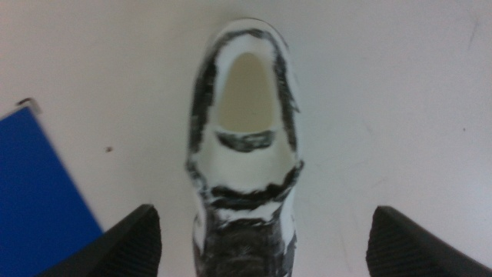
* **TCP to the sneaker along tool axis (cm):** 2.9
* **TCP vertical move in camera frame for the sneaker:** up
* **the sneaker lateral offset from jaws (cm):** 0.7 to the left
